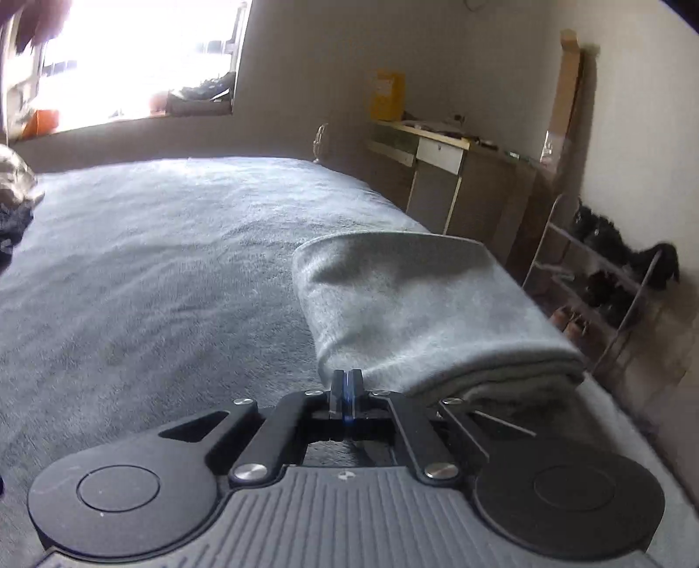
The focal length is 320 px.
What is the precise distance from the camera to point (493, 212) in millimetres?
1214

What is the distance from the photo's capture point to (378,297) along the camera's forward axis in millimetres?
280

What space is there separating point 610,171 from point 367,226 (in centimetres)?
105.8

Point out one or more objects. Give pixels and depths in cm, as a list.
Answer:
- folded grey garment (420,306): 28.0 cm
- desk (437,149): 112.8 cm
- shoe rack (612,280): 81.1 cm

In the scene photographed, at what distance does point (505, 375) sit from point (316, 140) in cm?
105.3

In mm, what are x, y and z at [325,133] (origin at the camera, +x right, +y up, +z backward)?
(-73, 571, -1018)

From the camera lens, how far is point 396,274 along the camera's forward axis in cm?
30.9

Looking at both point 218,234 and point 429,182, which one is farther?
point 429,182

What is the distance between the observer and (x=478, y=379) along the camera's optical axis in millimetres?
195

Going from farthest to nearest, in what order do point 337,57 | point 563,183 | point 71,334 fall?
point 337,57 → point 563,183 → point 71,334

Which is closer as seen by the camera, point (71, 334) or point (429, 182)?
point (71, 334)

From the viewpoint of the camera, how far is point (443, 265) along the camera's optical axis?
33.0cm

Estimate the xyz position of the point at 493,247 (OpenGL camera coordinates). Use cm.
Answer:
(64.7, 23.5, -133.1)

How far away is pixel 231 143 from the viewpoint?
1439mm

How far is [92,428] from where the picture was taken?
15.5 centimetres

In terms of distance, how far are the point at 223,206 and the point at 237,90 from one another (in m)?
1.232

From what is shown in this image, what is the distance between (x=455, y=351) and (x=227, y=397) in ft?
0.517

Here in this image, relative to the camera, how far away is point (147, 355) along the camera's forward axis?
0.219 metres
